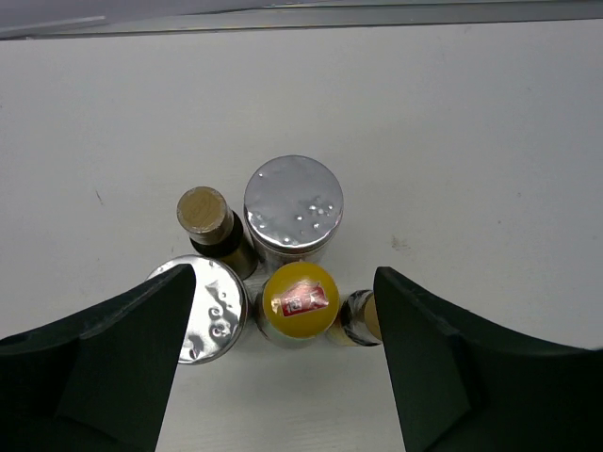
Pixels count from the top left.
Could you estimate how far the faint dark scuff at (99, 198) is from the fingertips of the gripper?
28 cm
